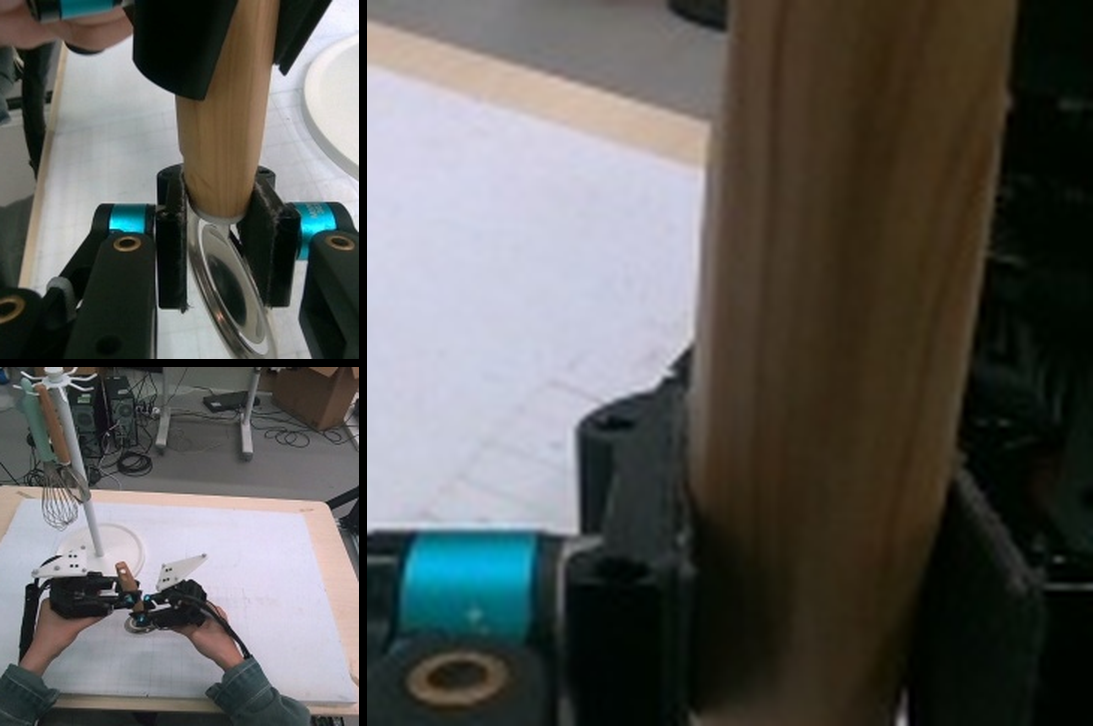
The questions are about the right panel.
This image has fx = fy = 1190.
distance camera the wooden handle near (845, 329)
The estimated depth of the wooden handle near (845, 329) from the camera is 79 mm.
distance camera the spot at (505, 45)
The estimated depth of the spot at (505, 45) from the camera is 2498 mm.
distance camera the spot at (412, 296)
The estimated depth of the spot at (412, 296) from the camera is 418 mm.
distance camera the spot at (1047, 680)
The estimated depth of the spot at (1047, 680) from the camera is 74 mm.
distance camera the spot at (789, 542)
The estimated depth of the spot at (789, 542) from the camera is 86 mm.
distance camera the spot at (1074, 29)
The estimated depth of the spot at (1074, 29) from the camera is 126 mm.
